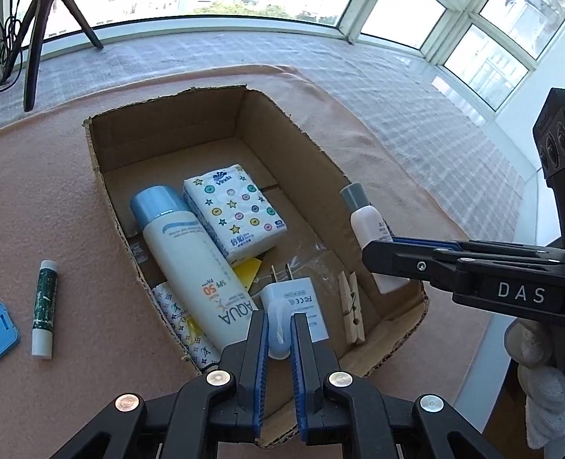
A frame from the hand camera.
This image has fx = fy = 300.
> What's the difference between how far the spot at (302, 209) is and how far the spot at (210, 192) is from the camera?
7.3 cm
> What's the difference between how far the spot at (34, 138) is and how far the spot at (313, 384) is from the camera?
15.6 cm
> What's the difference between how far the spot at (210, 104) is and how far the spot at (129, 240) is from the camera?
5.0 cm
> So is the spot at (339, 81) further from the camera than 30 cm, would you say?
yes
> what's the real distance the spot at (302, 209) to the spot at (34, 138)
31.2 cm
